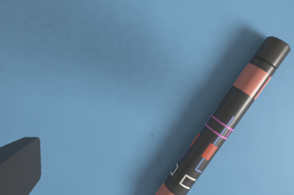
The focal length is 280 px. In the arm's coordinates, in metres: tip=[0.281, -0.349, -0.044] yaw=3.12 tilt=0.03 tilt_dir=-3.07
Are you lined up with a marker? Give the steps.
Marker: at (219, 126)
Where the gripper would land: (164, 129)
Offset right in the picture ≈ 0.027 m
Offset up in the picture ≈ 0.007 m
Picture right, in the arm's axes = (cos(yaw), sin(yaw)) = (cos(3.12), sin(3.12)) = (-1.000, 0.022)
Picture up, in the arm's axes = (-sin(yaw), cos(yaw)) = (-0.022, -1.000)
Move = offset right × picture right + offset up × picture up = 0.027 × (-1.000, 0.022) + 0.007 × (-0.022, -1.000) = (-0.027, -0.006) m
Goal = tip + move = (0.281, -0.349) + (-0.027, -0.006) = (0.254, -0.355) m
Length of the move = √((-0.027)² + (-0.006)²) = 0.028 m
Lined up (within 0.02 m)? 0.028 ≥ 0.02, so no
